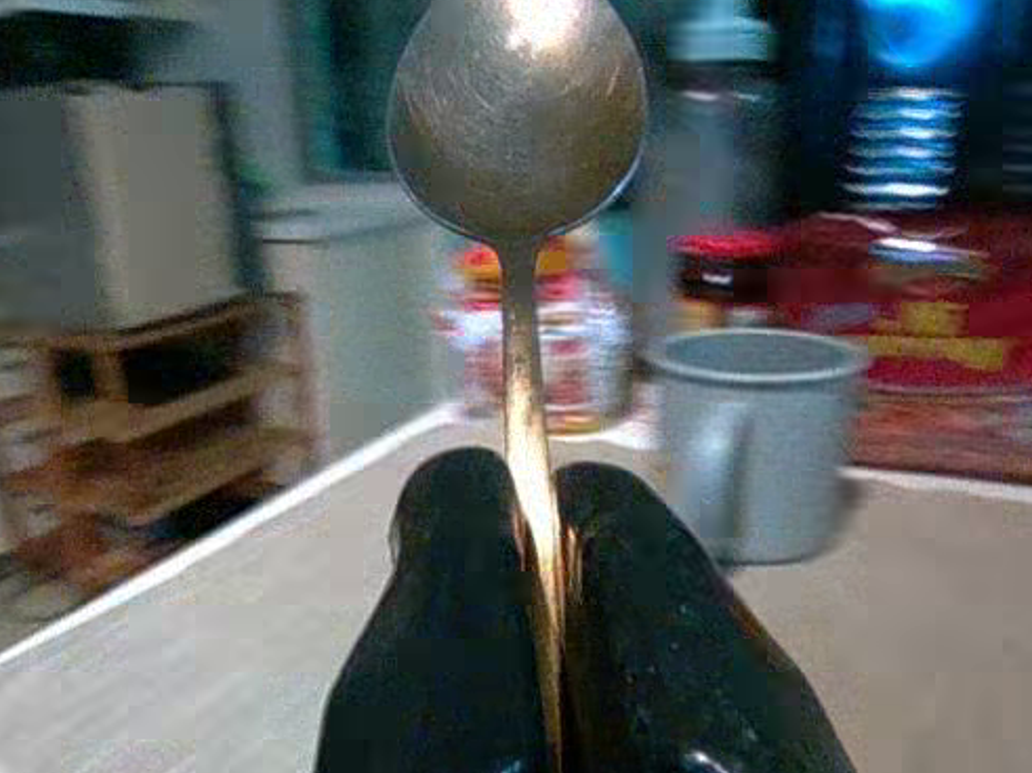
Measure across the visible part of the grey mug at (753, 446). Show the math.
Actual size ≈ 7.1 cm
Edge pixels: (658, 446), (848, 446)
Size in pixels = 848 - 658 = 190 px
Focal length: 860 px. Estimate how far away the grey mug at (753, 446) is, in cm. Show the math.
Depth = focal length × actual size / size in pixels = 860 × 7.1 / 190 = 32.1 cm
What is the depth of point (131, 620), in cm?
30.5
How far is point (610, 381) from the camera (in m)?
0.485
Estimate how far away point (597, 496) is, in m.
0.085
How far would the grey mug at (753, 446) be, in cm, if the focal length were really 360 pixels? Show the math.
Depth = focal length × actual size / size in pixels = 360 × 7.1 / 190 = 13.5 cm
